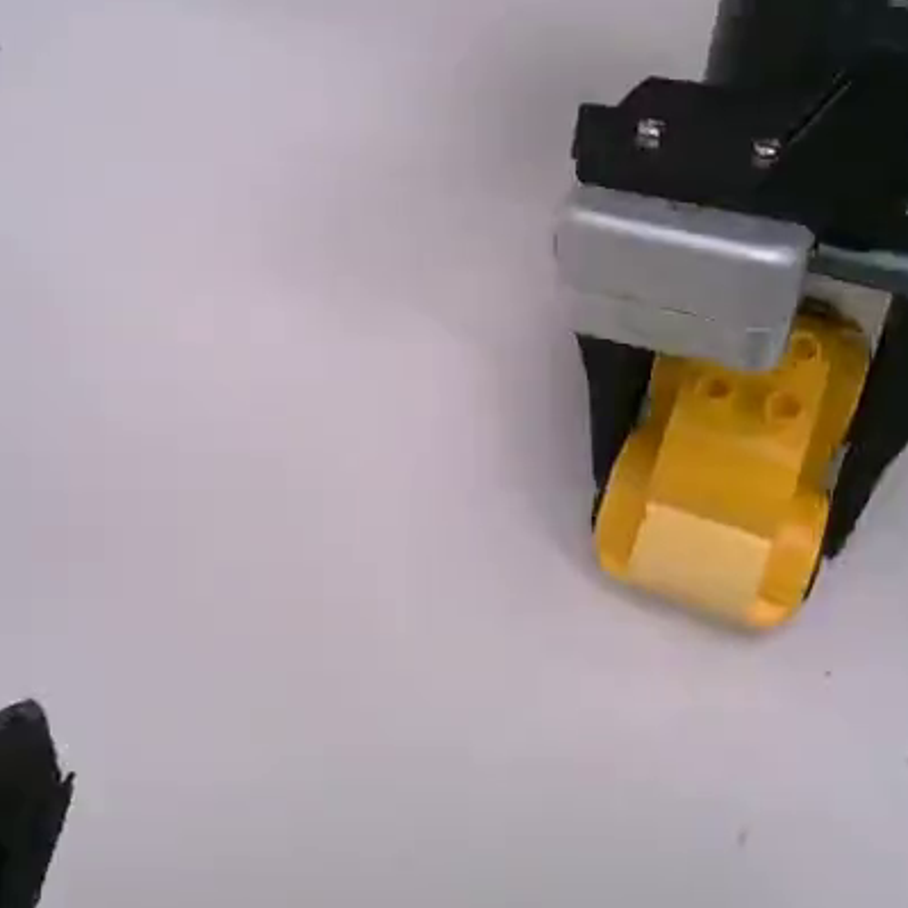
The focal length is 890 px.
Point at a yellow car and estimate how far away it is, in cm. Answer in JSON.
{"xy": [722, 483], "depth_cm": 22.0}
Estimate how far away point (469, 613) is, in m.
0.26
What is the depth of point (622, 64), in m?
0.33
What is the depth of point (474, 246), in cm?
30.5
